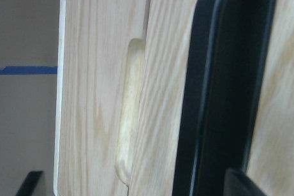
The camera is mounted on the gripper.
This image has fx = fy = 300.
Q: Shift the hand to face the black bar handle at pixel (210, 114): how much over and up or down?
A: right by 34 millimeters and up by 38 millimeters
